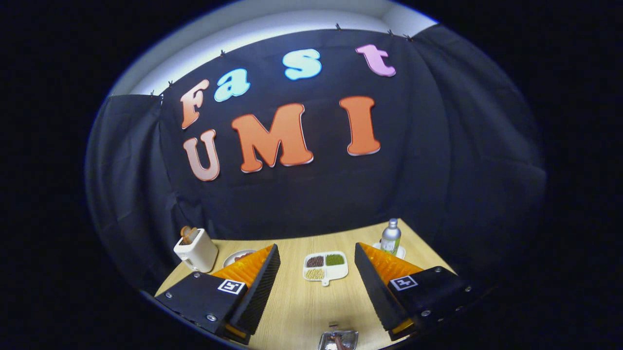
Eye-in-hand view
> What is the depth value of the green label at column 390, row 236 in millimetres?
412
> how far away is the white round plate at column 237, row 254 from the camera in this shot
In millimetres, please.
575
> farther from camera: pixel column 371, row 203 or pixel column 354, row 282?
pixel column 371, row 203
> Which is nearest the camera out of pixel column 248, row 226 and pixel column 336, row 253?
pixel column 336, row 253
